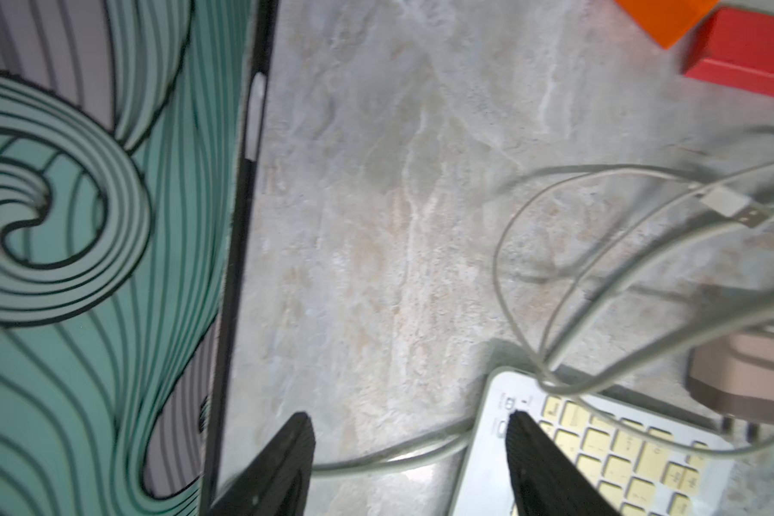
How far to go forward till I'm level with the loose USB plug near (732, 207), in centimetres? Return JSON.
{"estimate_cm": 11.2}
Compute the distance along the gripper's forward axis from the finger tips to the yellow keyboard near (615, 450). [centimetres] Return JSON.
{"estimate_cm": 5.7}
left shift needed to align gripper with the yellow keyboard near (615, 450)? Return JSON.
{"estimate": false}
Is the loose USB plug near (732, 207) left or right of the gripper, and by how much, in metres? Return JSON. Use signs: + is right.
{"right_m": 0.201}
